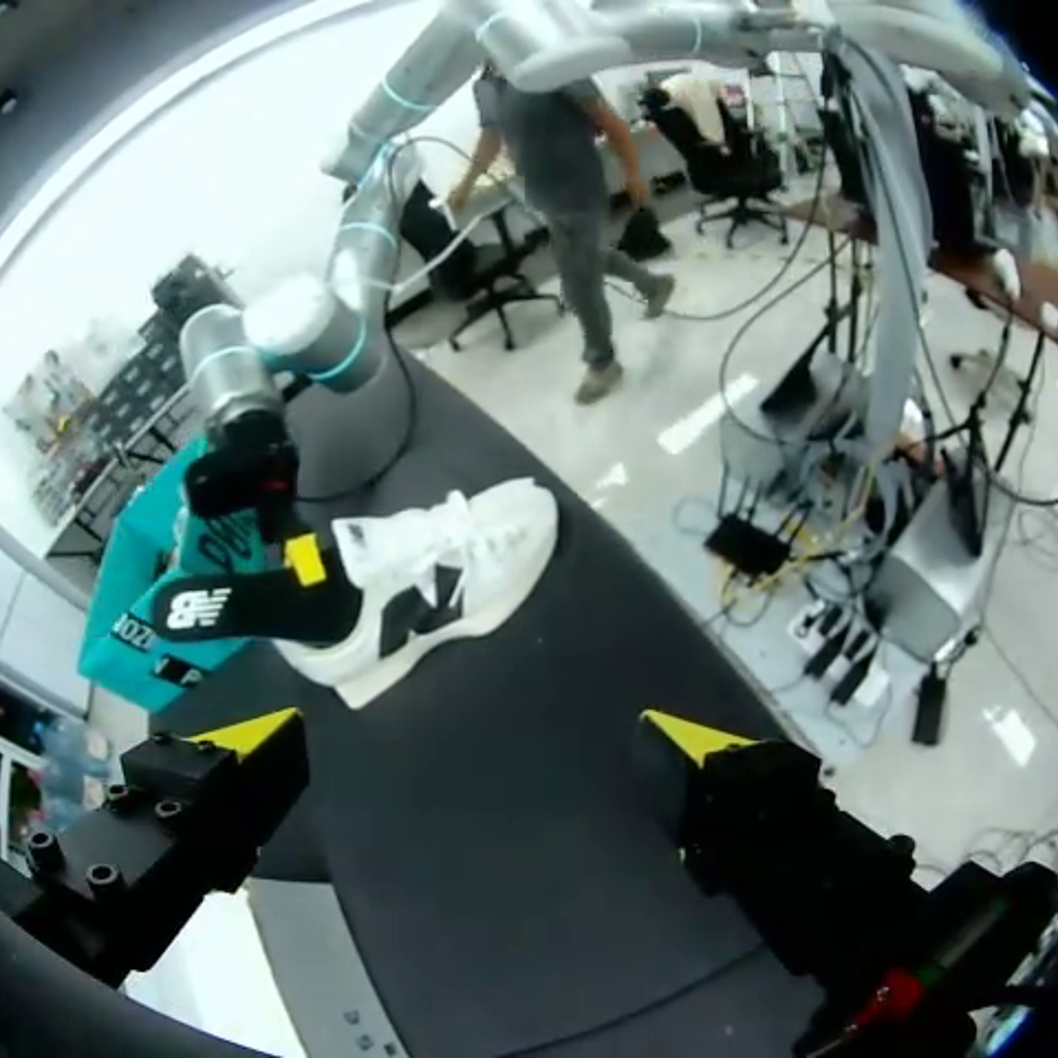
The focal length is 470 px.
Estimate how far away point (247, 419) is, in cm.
41.3
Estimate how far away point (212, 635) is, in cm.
34.1
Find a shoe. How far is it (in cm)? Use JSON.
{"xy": [444, 571], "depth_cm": 39.5}
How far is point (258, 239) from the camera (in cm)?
234.5
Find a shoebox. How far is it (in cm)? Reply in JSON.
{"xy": [155, 545], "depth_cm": 81.4}
